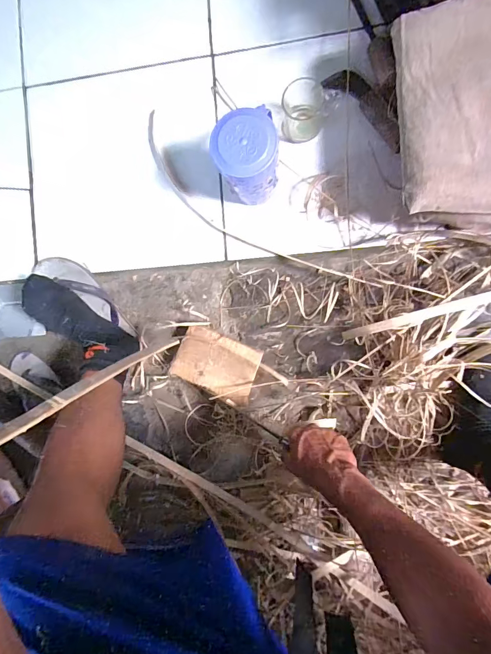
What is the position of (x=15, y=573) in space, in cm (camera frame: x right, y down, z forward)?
(-21.7, 23.3, 35.1)

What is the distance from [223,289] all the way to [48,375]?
1.434 feet

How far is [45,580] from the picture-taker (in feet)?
1.17

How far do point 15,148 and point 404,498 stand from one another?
1128mm

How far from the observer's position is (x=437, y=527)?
682 millimetres

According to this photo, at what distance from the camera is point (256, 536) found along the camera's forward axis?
2.459ft

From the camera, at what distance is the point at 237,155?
1.793ft

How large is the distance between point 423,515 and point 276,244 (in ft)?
1.89

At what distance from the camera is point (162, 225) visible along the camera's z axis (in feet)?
2.59

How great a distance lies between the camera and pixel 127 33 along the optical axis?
0.85 m

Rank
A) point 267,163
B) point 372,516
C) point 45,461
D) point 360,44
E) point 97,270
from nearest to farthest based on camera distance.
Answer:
point 372,516 < point 45,461 < point 267,163 < point 360,44 < point 97,270

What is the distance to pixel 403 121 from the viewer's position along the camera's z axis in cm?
52.1

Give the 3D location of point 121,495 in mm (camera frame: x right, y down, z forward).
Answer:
(-267, 364, 801)

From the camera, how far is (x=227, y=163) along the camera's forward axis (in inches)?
21.82

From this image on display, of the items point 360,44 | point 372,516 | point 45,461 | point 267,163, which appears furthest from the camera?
point 360,44

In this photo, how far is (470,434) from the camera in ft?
2.13

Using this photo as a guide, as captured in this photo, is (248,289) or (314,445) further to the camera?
(248,289)

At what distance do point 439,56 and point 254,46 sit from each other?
1.168ft

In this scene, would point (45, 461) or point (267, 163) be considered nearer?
point (45, 461)

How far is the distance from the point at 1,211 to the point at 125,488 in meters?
0.73

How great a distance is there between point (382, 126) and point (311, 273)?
281mm

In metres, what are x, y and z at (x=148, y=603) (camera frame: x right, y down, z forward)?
(-0.106, 0.302, 0.405)

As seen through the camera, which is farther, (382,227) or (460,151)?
(382,227)
